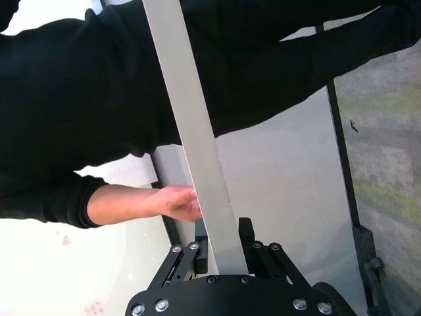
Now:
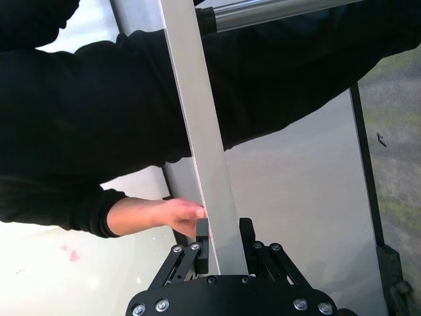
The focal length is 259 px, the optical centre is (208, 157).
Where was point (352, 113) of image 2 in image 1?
[328, 102]
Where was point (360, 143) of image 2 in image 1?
[335, 130]
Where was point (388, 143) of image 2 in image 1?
[359, 128]
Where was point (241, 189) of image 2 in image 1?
[225, 175]
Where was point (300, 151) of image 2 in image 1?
[280, 137]
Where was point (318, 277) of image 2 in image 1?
[299, 258]
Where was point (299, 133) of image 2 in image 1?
[279, 121]
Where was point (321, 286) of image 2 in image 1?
[302, 265]
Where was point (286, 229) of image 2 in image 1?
[268, 212]
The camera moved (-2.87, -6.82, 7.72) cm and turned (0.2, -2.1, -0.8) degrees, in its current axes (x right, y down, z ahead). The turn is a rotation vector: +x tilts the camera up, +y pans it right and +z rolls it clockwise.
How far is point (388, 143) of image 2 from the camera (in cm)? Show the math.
Same point in image 1: (359, 128)
Lens distortion: small
With the camera's turn undone = (359, 128) rotated by (-0.2, 2.1, 0.8) degrees = (372, 130)
Shift in x = 372 − 388 = -16 px
Pixels from centre = 372 − 208 = 164 px
Depth = (focal length × move right − pixels from centre × move ahead) ÷ shift = (259 × (-2.87) − 164 × 7.72) ÷ (-16) = (-743.33 − 1266.08) ÷ (-16) = -2009.41 ÷ (-16) = 125.6 cm
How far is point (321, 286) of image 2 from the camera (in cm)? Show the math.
Same point in image 1: (302, 265)
Lens distortion: small
With the camera's turn undone = (302, 265) rotated by (-0.2, 2.1, 0.8) degrees = (311, 269)
Shift in y = 269 − 286 = -17 px
Pixels from centre = 269 − 157 = 112 px
Depth = (focal length × move down − pixels from centre × move ahead) ÷ shift = (259 × (-6.82) − 112 × 7.72) ÷ (-17) = (-1766.38 − 864.64) ÷ (-17) = -2631.02 ÷ (-17) = 154.8 cm
